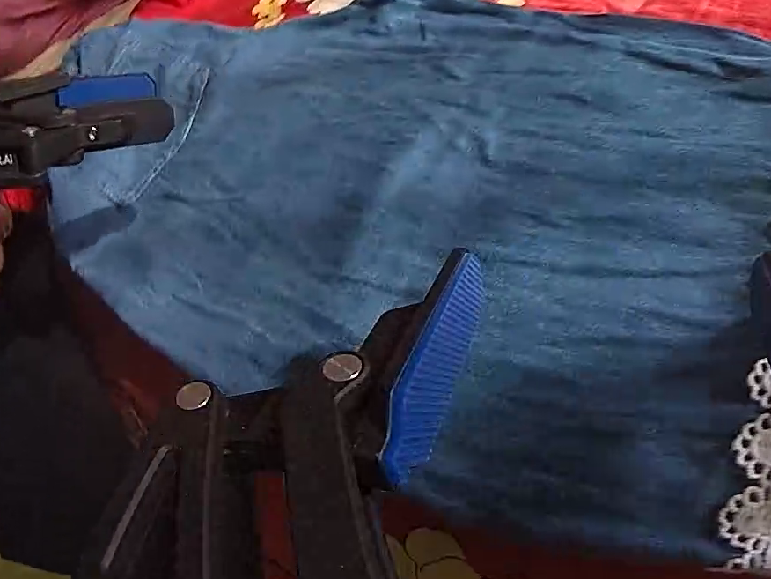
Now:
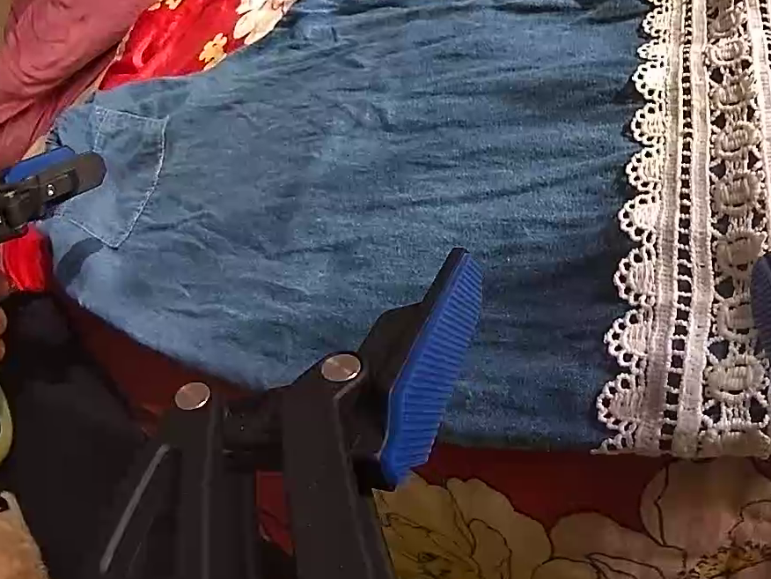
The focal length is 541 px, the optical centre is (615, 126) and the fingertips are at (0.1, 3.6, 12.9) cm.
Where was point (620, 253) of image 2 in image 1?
[756, 354]
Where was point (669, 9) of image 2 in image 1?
out of view
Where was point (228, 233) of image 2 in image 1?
[265, 231]
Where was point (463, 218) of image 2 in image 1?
[578, 296]
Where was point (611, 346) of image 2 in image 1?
[739, 455]
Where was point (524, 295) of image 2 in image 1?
[641, 390]
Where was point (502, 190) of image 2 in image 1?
[626, 270]
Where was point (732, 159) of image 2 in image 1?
out of view
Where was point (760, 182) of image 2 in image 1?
out of view
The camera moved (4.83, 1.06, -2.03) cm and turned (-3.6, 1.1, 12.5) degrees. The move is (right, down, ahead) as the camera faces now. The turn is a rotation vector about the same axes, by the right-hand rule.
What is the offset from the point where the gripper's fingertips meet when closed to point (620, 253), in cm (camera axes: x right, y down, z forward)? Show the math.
Match in image 1: (756, 354)
Lens distortion: too large to triangulate
Depth ≈ 15.7 cm
Right of the camera = (x - centre x) · depth / focal length = (620 - 615) · 15.7 / 541 = 0.1 cm
Down from the camera = (y - centre y) · depth / focal length = (253 - 126) · 15.7 / 541 = 3.7 cm
From the fingertips = (right, down, depth) - fingertips = (0.1, 3.7, 15.7) - (0.1, 3.6, 12.9) = (0.0, 0.1, 2.8) cm
If I closed now, would that point be between the fingertips? no
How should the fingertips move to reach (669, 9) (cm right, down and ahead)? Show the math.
Match in image 1: out of view, so can't triangulate
Depth ≈ 22.4 cm
Right of the camera = (x - centre x) · depth / focal length = (669 - 615) · 22.4 / 541 = 2.2 cm
Down from the camera = (y - centre y) · depth / focal length = (9 - 126) · 22.4 / 541 = -4.8 cm
From the fingertips = (right, down, depth) - fingertips = (2.2, -4.8, 22.4) - (0.1, 3.6, 12.9) = (2.1, -8.4, 9.5) cm
If I closed now, would that point be between the fingertips? no
